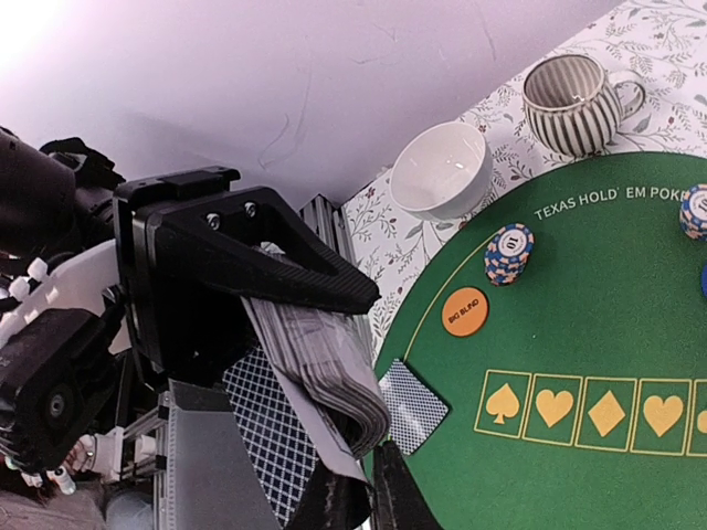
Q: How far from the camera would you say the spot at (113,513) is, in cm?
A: It's about 64.3 cm away.
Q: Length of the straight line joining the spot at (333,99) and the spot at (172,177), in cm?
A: Roughly 42.3 cm.
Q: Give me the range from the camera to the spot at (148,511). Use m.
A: It's 0.602 m away.
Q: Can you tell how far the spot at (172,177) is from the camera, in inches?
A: Maybe 5.6 in.
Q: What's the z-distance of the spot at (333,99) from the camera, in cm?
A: Its depth is about 51.2 cm.
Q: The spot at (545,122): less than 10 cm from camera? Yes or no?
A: No.
